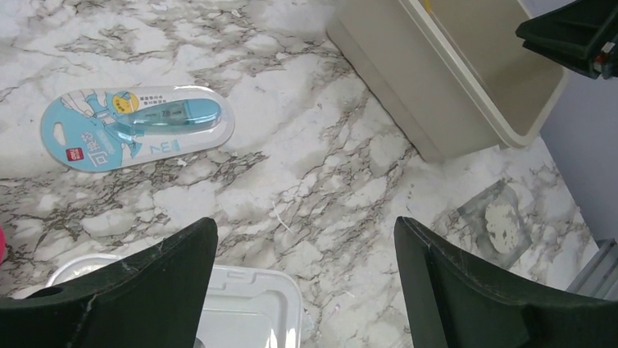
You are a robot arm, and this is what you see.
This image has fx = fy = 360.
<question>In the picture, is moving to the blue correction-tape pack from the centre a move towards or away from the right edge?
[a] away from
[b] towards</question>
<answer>[a] away from</answer>
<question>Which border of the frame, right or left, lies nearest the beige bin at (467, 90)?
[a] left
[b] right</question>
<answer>[b] right</answer>
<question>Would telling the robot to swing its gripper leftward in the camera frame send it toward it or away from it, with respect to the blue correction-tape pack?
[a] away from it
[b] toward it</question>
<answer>[b] toward it</answer>
